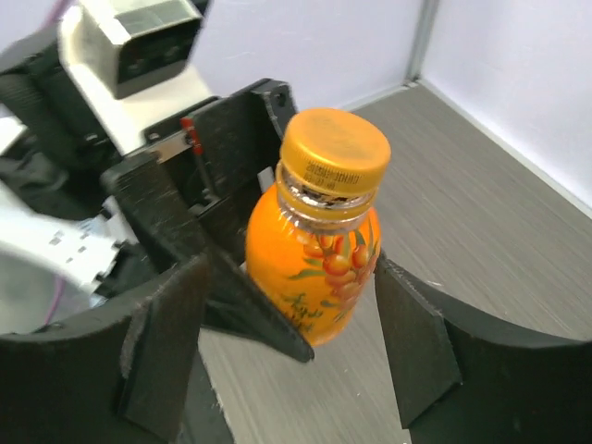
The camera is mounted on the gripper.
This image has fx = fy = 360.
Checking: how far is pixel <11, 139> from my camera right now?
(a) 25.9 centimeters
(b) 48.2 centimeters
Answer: a
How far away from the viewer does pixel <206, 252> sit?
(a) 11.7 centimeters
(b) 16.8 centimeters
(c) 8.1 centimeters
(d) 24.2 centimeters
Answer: b
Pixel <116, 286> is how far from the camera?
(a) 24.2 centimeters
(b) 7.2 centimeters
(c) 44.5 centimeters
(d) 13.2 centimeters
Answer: c
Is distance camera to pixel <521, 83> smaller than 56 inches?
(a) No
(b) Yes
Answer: b
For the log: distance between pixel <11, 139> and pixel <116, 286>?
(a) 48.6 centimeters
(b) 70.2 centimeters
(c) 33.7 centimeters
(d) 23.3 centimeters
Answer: d
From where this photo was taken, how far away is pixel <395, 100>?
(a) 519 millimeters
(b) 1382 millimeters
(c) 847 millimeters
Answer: c
